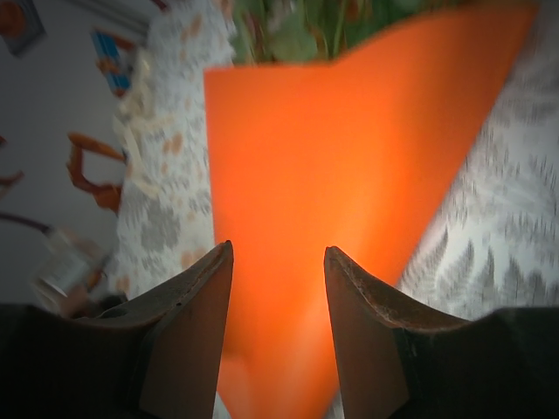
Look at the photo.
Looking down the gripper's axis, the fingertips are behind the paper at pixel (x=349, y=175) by 9.6 cm.
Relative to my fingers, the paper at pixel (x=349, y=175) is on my right.
